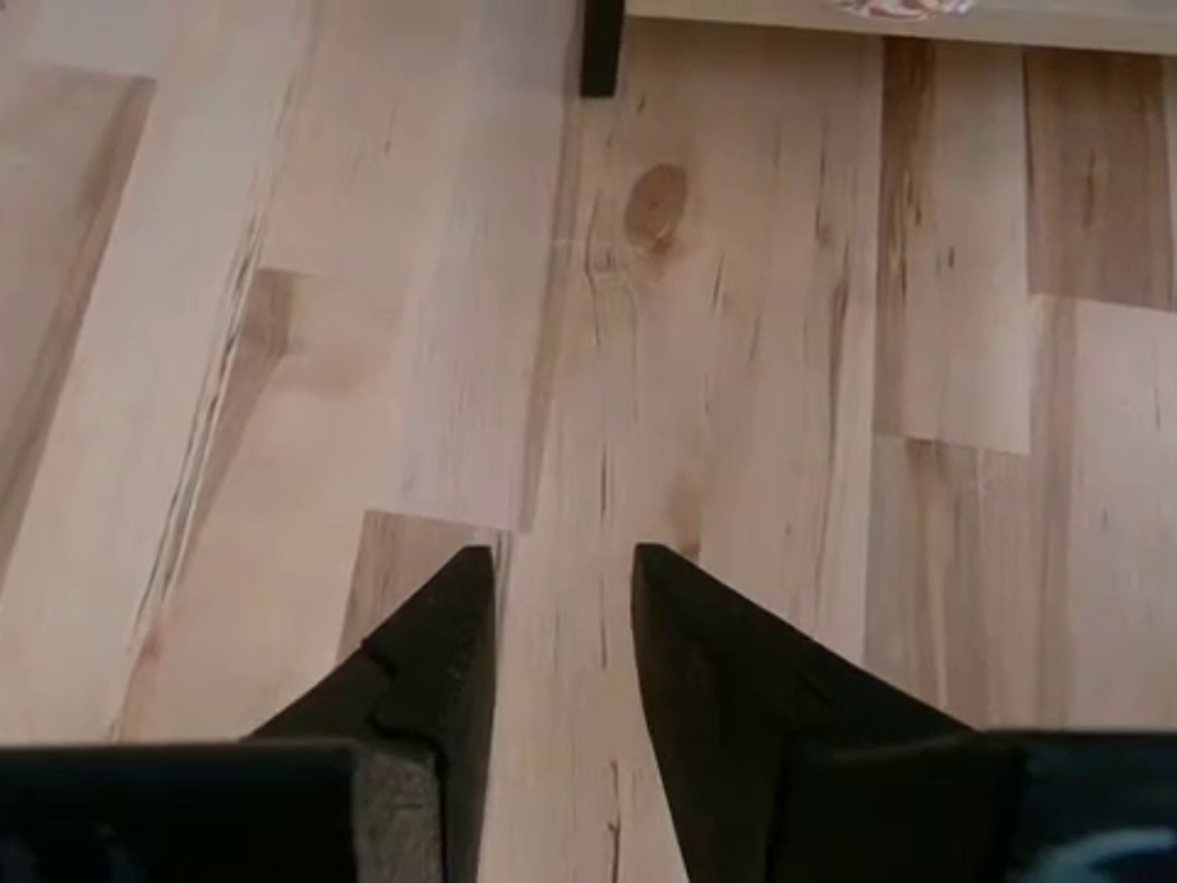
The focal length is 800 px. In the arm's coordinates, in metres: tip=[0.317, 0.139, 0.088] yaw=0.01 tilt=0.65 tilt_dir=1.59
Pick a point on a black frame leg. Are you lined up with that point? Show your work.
Black frame leg: pixel (597, 45)
Going straight down, the gripper lands at: (540, 629)
Error right in the image ≈ 0.019 m
Error up in the image ≈ 0.170 m
Image right, in the arm's axes = (cos(yaw), sin(yaw)) = (cos(0.01), sin(0.01)) = (1.000, 0.010)
Image up, in the arm's axes = (-sin(yaw), cos(yaw)) = (-0.010, 1.000)
Move = error right × image right + error up × image up = 0.019 × (1.000, 0.010) + 0.170 × (-0.010, 1.000) = (0.017, 0.170) m
Target = tip + move = (0.317, 0.139) + (0.017, 0.170) = (0.334, 0.309) m
Length of the move = √(0.017² + 0.170²) = 0.171 m
Lined up (within 0.02 m)? 0.171 ≥ 0.02, so no
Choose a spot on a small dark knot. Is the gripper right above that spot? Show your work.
Small dark knot: pixel (658, 199)
Going straight down, the gripper lands at: (540, 629)
Error right in the image ≈ 0.036 m
Error up in the image ≈ 0.123 m
Image right, in the arm's axes = (cos(yaw), sin(yaw)) = (cos(0.01), sin(0.01)) = (1.000, 0.010)
Image up, in the arm's axes = (-sin(yaw), cos(yaw)) = (-0.010, 1.000)
Move = error right × image right + error up × image up = 0.036 × (1.000, 0.010) + 0.123 × (-0.010, 1.000) = (0.035, 0.123) m
Target = tip + move = (0.317, 0.139) + (0.035, 0.123) = (0.352, 0.262) m
Length of the move = √(0.035² + 0.123²) = 0.128 m
Lined up (within 0.02 m)? 0.128 ≥ 0.02, so no
